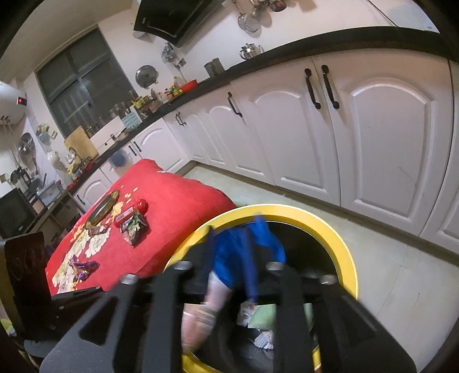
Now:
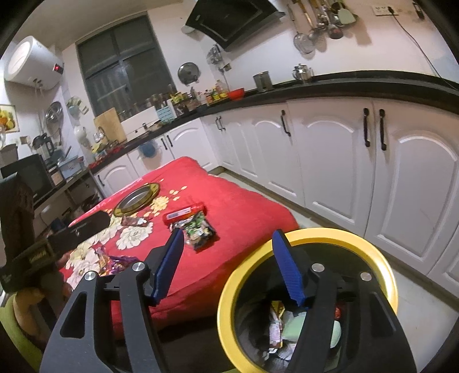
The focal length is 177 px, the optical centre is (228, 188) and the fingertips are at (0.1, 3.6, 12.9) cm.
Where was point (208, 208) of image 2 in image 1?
[149, 204]
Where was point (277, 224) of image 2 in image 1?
[207, 208]
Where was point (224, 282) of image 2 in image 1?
[161, 272]
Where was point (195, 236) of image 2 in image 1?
[132, 233]
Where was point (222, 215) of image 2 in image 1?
[158, 209]
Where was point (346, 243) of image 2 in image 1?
[283, 217]
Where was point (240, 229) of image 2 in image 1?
[171, 219]
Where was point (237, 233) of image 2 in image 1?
[167, 224]
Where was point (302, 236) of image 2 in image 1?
[234, 217]
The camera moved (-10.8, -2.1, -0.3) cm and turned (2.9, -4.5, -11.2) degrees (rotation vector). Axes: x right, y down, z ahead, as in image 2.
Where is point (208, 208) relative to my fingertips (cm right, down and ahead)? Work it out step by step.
Match in image 1: (149, 204)
Lens distortion: too large to triangulate
Depth by eye: about 37.6 cm
Right of the camera = (x - centre x) * depth / focal length = (208 - 228) * 37.6 / 177 = -4.2 cm
Down from the camera = (y - centre y) * depth / focal length = (208 - 188) * 37.6 / 177 = 4.2 cm
From the fingertips = (right, down, depth) - fingertips = (-4.2, 4.2, 37.6) - (0.1, 3.6, 12.9) = (-4.3, 0.6, 24.7) cm
Would the fingertips close on that exact spot? no
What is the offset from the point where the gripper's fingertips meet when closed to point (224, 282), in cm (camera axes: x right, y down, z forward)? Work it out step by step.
Match in image 1: (161, 272)
Lens distortion: too large to triangulate
Depth by eye: about 25.2 cm
Right of the camera: about -0.7 cm
Down from the camera: about 15.0 cm
From the fingertips = (right, down, depth) - fingertips = (-0.7, 15.0, 25.2) - (0.1, 3.6, 12.9) = (-0.8, 11.4, 12.3) cm
Would the fingertips close on that exact spot? no
